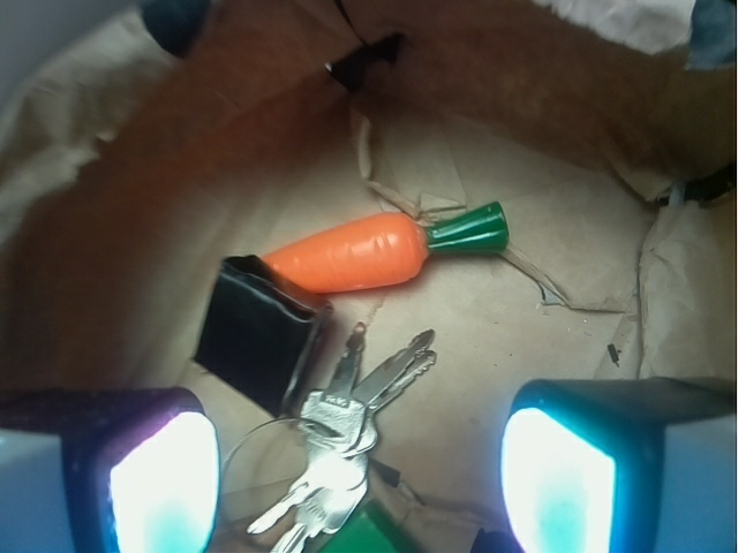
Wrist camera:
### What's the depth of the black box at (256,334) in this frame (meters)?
About 0.14 m from the camera.

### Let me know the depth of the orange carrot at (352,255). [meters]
I'd say 0.15 m.

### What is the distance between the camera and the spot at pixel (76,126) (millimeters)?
Estimated at 105 mm.

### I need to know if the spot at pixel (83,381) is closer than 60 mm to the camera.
no

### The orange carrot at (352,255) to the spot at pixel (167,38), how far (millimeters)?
approx 92 mm

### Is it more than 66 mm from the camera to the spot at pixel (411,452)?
yes

